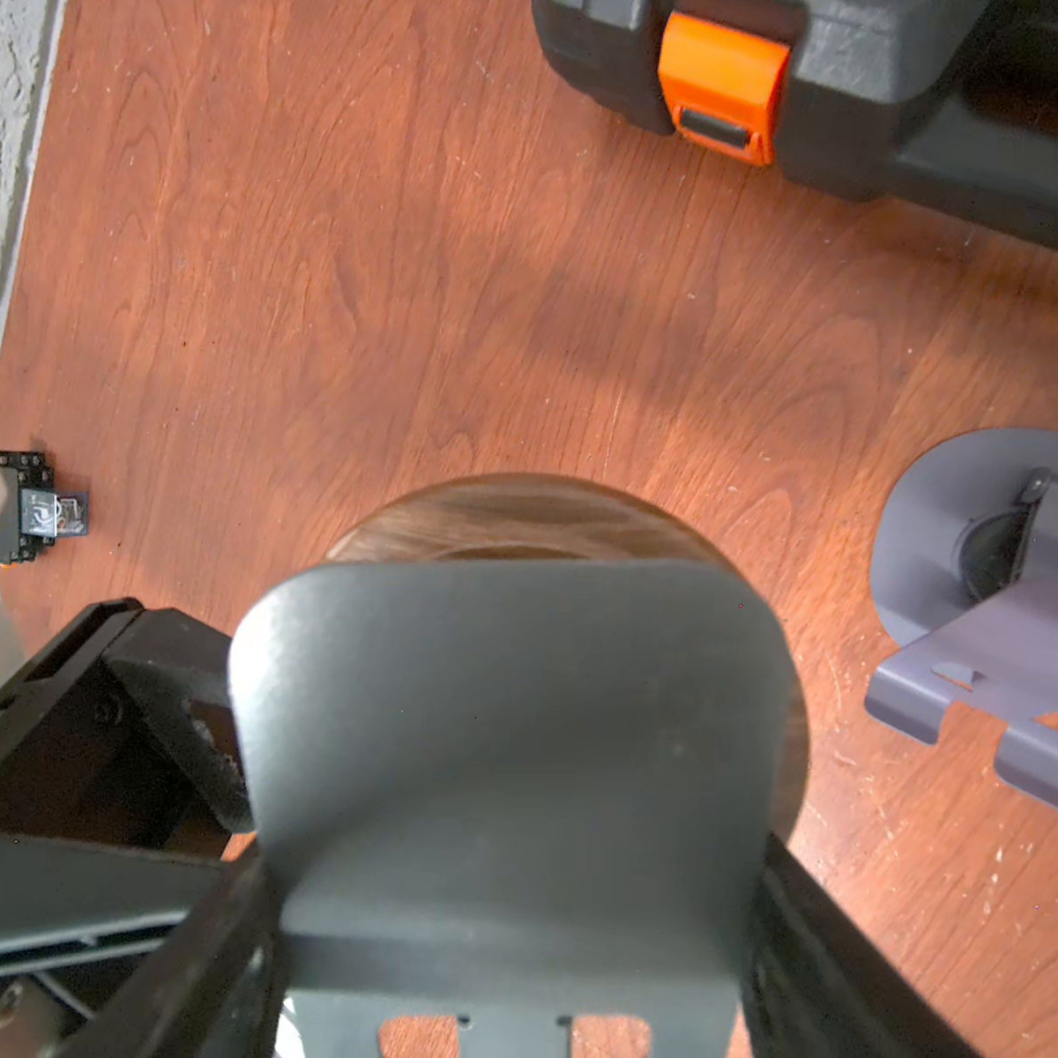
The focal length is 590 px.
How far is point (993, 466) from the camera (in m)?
0.198
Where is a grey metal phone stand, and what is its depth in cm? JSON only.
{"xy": [513, 769], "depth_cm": 7.4}
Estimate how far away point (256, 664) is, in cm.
7.2
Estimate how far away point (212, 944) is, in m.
0.072
